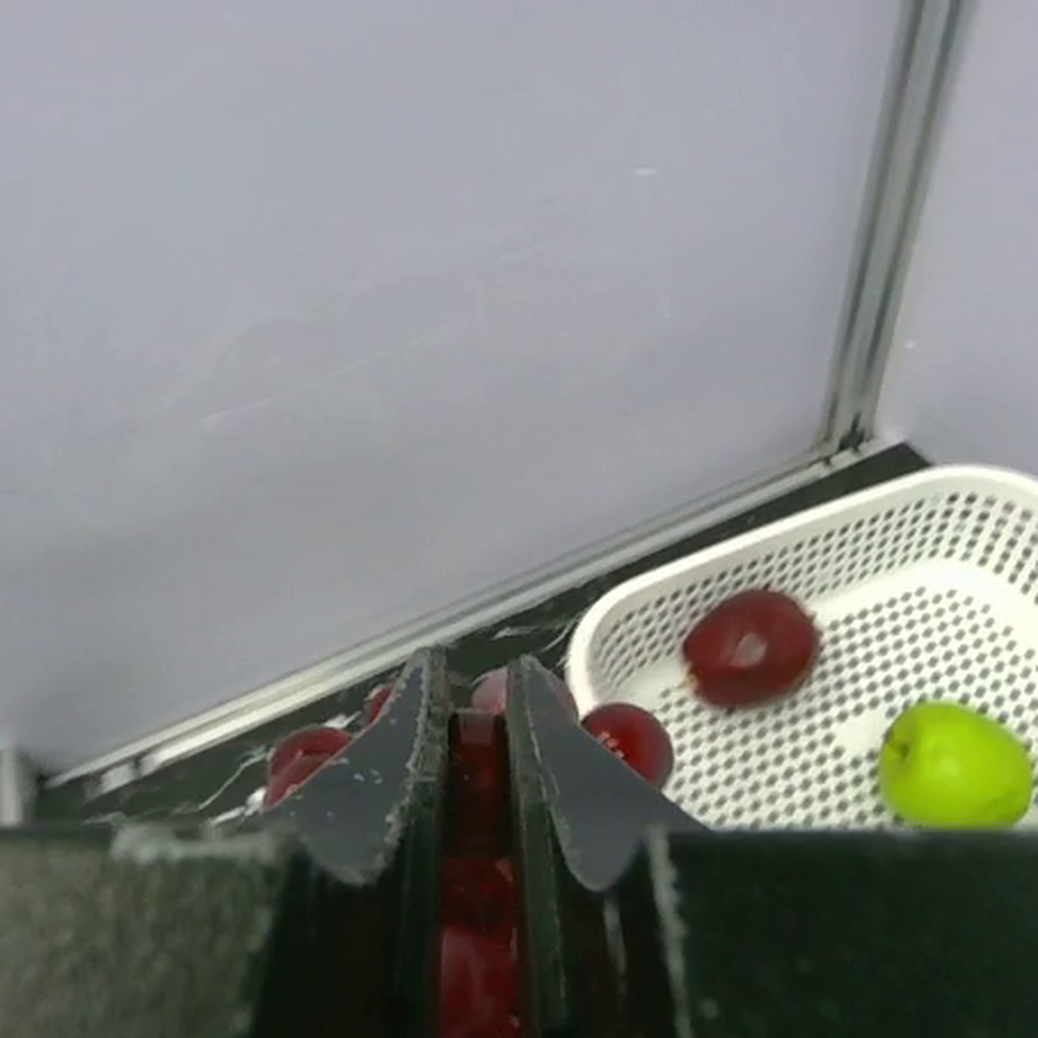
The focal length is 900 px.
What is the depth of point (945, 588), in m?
0.642
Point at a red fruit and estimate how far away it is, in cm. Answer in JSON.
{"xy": [753, 648], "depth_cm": 55.4}
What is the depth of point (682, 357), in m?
0.664
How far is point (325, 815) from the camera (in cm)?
8.1
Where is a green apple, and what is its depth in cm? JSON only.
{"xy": [956, 769], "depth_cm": 48.6}
